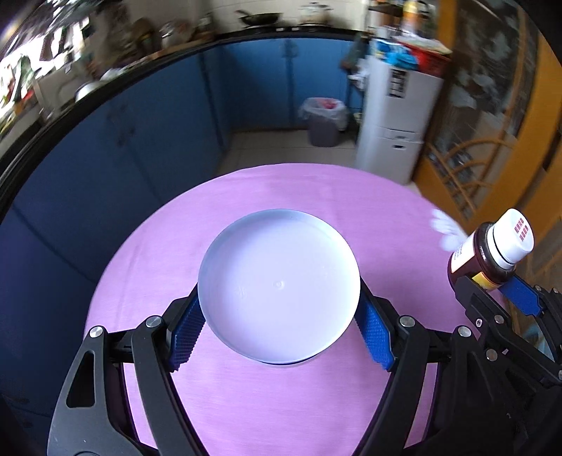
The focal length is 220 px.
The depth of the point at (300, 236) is 9.5 cm.
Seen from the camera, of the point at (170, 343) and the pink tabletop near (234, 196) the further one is the pink tabletop near (234, 196).
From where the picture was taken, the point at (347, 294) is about 8.1 cm away.
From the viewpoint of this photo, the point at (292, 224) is 9.8 cm away.
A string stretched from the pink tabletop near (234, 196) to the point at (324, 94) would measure 137.5 cm.
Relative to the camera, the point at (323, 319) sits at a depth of 7.7 cm.
